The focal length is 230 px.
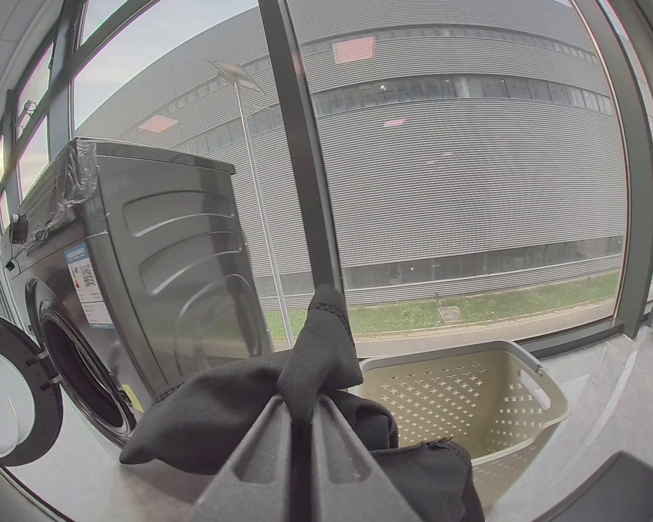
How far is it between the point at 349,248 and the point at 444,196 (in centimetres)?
37.4

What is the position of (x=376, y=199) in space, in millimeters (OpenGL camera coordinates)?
(172, 208, -783)

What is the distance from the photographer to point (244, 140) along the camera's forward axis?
30.15 inches

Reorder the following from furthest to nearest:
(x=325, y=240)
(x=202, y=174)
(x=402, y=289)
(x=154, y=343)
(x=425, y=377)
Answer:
(x=402, y=289) > (x=325, y=240) > (x=425, y=377) > (x=202, y=174) > (x=154, y=343)

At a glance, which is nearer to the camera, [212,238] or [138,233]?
[138,233]

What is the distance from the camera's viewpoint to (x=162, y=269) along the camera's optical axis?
0.286 meters

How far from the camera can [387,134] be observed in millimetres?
716

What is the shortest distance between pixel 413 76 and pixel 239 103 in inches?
24.31

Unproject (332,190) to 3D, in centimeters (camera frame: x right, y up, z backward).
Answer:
(2.4, 24.6, -79.7)

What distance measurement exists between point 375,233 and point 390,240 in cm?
6.1

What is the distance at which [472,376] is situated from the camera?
1.580 ft

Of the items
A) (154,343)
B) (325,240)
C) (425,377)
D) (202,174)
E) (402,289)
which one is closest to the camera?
(154,343)

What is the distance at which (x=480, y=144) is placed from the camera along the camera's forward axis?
682 millimetres

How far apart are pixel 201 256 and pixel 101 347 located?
0.226 metres

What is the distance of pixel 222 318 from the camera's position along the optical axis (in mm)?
418

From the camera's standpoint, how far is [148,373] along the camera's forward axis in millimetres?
228

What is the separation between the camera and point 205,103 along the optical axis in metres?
0.738

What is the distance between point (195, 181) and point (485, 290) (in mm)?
990

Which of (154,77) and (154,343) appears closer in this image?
(154,343)

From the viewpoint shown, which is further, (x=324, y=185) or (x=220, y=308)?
(x=324, y=185)

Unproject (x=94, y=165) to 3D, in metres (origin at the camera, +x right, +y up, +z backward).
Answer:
(-0.268, 0.119, -0.179)

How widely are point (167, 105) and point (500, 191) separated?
1.364 m

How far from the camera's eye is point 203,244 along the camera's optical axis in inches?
15.42
